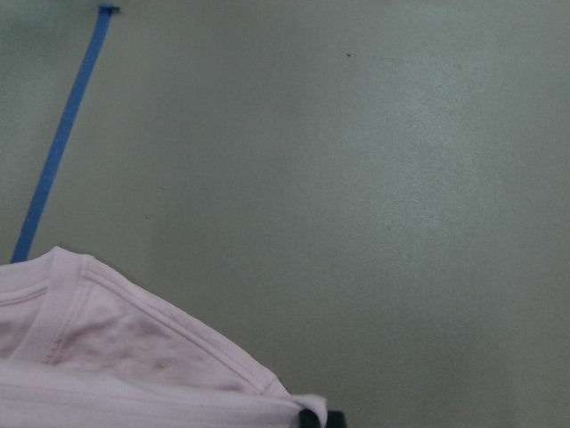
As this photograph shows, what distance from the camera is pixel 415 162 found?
26.2 centimetres

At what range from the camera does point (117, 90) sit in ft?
0.951

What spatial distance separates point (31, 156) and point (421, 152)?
0.259 meters

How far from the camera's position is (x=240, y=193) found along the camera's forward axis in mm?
260

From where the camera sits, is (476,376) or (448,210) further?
(448,210)

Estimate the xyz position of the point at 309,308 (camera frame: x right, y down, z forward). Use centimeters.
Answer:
(1.3, 5.5, 23.6)

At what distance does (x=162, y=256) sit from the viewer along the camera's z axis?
25.0 cm

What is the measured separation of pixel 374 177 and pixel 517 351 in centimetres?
12.6

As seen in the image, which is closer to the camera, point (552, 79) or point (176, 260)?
point (176, 260)

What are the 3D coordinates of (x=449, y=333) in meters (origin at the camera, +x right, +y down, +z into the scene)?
(0.091, 0.067, 0.230)

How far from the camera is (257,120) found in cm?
27.6

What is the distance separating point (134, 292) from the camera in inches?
9.45

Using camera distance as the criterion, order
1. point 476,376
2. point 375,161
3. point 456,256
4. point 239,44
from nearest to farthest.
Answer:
1. point 476,376
2. point 456,256
3. point 375,161
4. point 239,44

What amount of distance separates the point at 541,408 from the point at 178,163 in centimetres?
25.2

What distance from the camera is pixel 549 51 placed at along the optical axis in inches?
11.20

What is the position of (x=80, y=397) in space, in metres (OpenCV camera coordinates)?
(-0.097, 0.087, 0.194)

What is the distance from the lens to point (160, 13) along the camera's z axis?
309 millimetres

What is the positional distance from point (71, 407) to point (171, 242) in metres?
0.100

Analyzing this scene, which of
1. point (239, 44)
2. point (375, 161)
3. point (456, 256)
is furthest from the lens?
point (239, 44)

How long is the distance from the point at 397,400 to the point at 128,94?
0.849ft

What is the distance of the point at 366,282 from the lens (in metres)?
0.240

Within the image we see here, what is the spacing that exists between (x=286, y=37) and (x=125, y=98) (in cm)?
12.2

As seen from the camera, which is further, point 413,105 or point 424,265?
point 413,105
